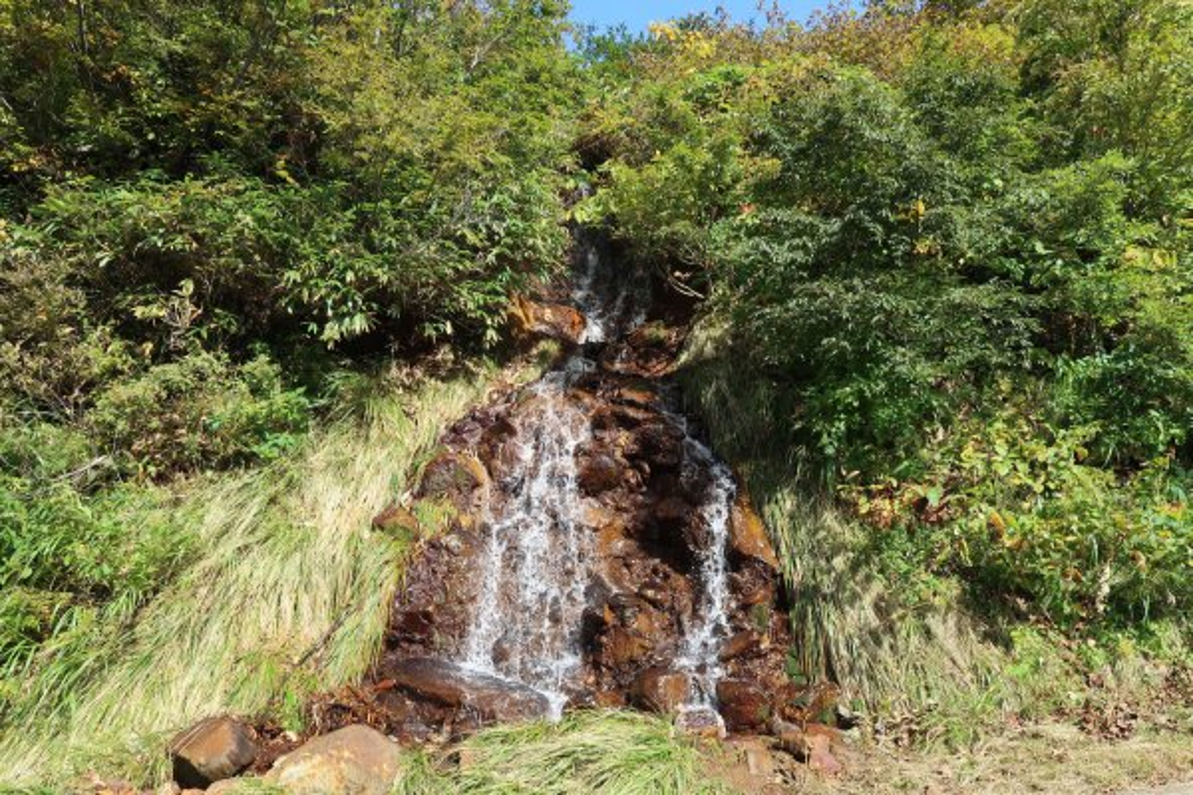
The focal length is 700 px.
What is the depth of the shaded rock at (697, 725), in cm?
485.5
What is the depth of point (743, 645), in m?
5.289
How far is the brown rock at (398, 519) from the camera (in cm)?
580.5
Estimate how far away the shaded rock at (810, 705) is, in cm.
478.5
